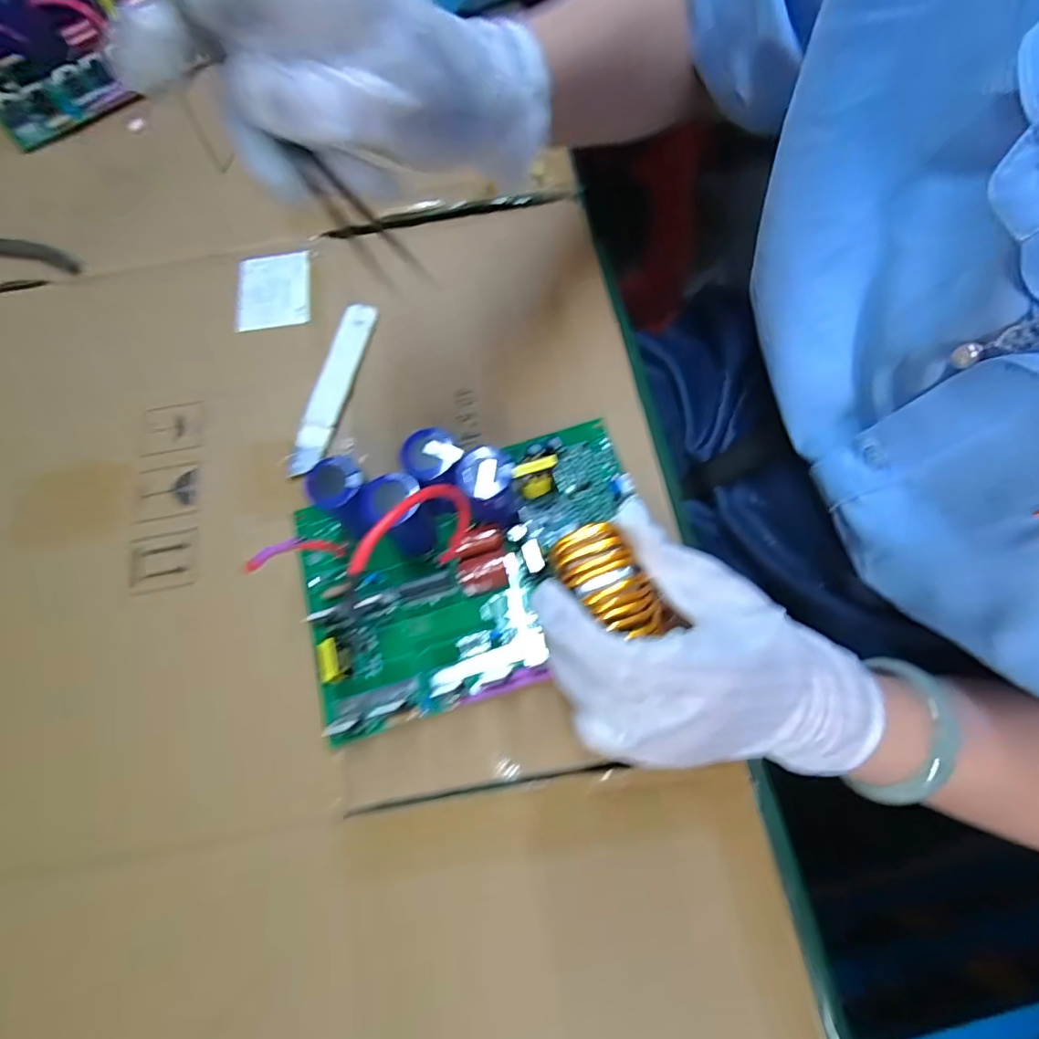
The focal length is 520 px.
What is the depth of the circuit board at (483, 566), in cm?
26.9
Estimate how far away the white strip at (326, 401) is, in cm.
34.8
